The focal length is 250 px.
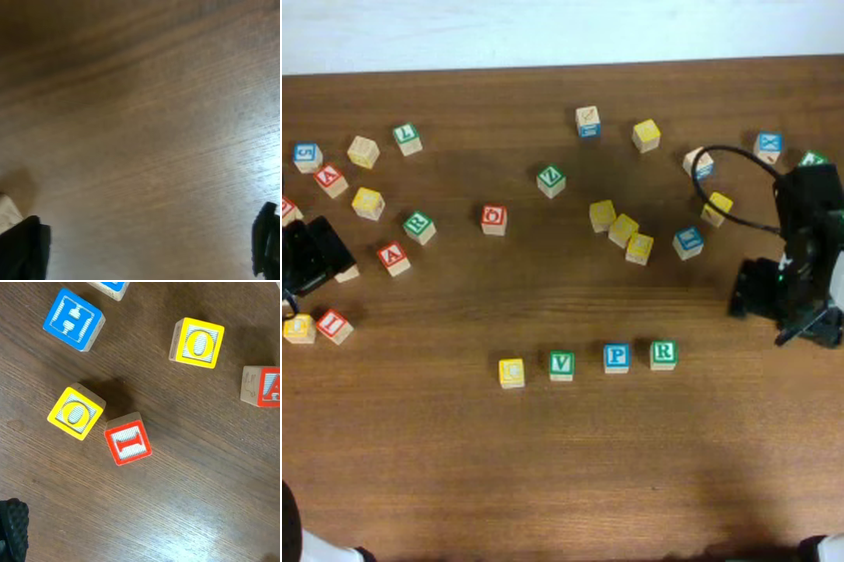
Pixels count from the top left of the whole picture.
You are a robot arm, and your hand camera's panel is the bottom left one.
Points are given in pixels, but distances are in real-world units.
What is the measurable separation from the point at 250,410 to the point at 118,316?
13.9cm

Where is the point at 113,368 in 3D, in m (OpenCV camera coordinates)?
(-0.021, -0.044, 0.207)

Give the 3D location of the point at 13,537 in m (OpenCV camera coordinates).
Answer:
(-0.043, 0.039, 0.088)

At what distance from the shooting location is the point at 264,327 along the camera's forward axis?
204 millimetres

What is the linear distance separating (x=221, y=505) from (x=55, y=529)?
16.2cm

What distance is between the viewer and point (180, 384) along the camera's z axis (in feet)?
0.700

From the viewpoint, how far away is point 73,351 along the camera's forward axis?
20.3 cm

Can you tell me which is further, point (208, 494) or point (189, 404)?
point (208, 494)

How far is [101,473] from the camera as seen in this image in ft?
0.757

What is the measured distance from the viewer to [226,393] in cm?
21.7

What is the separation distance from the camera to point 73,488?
0.233 meters

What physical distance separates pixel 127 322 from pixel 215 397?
3.79 inches

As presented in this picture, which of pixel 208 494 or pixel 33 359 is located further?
pixel 208 494

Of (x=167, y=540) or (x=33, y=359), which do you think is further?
(x=167, y=540)

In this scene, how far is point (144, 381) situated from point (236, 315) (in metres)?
0.092

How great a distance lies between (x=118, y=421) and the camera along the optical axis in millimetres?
206

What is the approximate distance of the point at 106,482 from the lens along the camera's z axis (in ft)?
0.766
